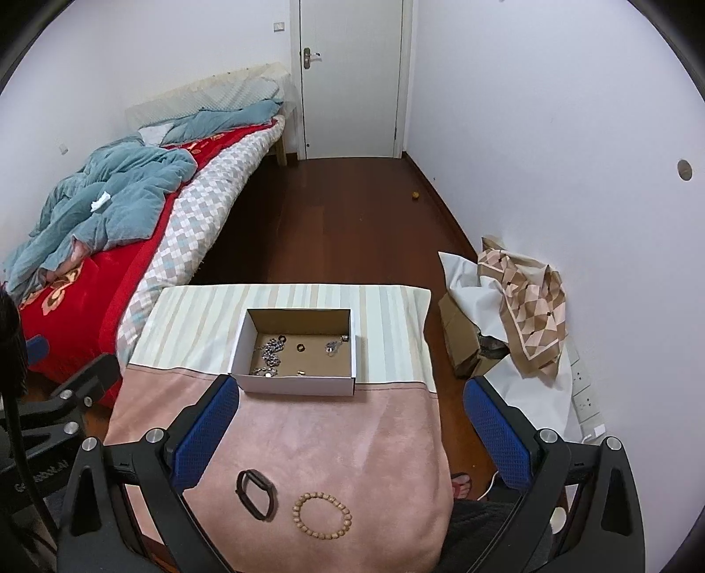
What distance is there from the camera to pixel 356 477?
325 millimetres

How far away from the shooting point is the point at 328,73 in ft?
5.31

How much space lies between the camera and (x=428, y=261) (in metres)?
1.31

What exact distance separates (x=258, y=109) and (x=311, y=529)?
218.1 cm

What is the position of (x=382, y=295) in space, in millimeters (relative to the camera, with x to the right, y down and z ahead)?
(65, -8, 552)

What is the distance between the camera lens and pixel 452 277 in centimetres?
94.3

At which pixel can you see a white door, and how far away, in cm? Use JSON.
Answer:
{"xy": [353, 79], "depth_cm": 168.0}

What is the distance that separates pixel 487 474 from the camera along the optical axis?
647 mm

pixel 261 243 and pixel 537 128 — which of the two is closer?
pixel 537 128

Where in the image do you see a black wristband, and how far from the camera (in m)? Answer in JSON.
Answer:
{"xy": [257, 494], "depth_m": 0.298}

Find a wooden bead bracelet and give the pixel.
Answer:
(323, 516)

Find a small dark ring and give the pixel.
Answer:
(301, 347)

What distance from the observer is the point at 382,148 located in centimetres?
220.3

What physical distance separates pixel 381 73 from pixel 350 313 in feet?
7.32

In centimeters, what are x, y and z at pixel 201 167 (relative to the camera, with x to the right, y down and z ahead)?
(-66.6, -58.6, 97.6)

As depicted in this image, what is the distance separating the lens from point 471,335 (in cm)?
78.9

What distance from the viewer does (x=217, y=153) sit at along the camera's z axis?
3.611 feet

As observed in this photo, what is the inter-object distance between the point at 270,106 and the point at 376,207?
1.13 m

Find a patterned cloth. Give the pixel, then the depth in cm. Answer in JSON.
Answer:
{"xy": [525, 309], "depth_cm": 72.3}

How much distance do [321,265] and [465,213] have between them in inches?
31.55

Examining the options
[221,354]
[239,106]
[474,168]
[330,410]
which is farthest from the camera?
[239,106]

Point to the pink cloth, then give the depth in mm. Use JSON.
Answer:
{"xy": [331, 441], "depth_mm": 361}

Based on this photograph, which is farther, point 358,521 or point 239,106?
point 239,106
